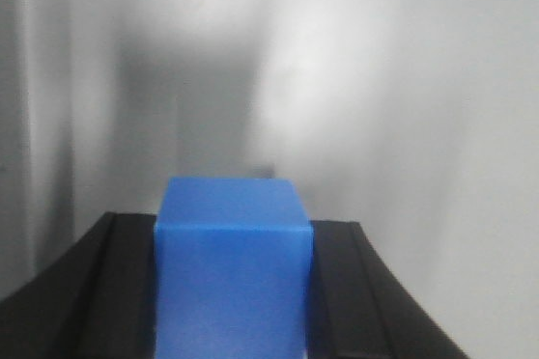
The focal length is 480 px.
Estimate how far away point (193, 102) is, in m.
0.146
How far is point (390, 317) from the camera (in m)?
0.082
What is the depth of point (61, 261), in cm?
9.3
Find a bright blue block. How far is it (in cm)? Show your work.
Pixel: (233, 237)
Edges: (158, 270), (309, 272)
Apparent size = √((309 − 158)² + (272 − 270)²) = 151 px
Real size ≈ 3.3 cm
Distance from the camera = focal length × real size ÷ apparent size = 480 × 3.3 ÷ 151 = 10.5 cm
